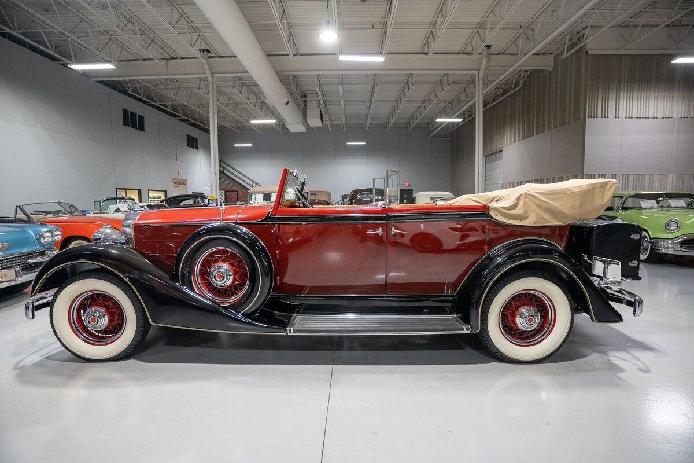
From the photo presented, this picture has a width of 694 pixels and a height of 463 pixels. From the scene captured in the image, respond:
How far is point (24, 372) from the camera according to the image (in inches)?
97.2

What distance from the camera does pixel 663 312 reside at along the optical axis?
3.71 metres

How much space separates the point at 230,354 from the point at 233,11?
7.87 meters

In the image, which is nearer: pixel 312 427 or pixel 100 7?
pixel 312 427

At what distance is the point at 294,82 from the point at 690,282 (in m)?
14.8

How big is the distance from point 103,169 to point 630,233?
54.6 ft

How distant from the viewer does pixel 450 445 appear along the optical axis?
1721 mm

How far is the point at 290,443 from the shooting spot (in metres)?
1.74

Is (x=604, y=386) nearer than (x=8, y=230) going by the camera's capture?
Yes

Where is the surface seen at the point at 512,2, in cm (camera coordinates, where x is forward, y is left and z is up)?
(879, -466, 643)

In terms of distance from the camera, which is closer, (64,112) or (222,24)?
(222,24)

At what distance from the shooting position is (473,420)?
1916 mm

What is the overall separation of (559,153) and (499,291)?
1195 centimetres

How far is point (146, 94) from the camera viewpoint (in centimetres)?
1578

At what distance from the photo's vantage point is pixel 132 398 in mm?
2123

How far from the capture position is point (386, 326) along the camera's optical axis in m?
2.46

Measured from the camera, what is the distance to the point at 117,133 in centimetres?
1391

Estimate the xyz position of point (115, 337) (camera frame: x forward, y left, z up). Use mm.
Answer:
(2598, 1924, -881)

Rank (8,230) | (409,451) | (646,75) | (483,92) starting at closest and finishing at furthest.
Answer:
(409,451) < (8,230) < (646,75) < (483,92)

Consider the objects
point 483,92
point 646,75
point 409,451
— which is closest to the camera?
point 409,451

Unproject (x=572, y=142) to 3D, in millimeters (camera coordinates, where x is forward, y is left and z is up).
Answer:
(11117, -8027, 3176)

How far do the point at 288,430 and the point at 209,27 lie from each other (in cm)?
1157

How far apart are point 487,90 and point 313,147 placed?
12018mm
